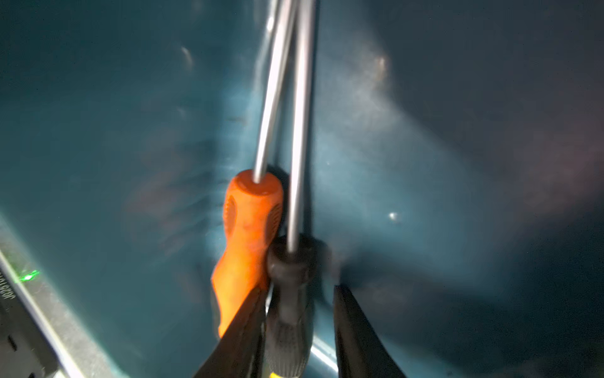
**How far do I need to slide sideways to line up with the long silver-shafted screwdriver at column 290, row 260 in cm? Number only. Use signs: + is right.**
-0.3

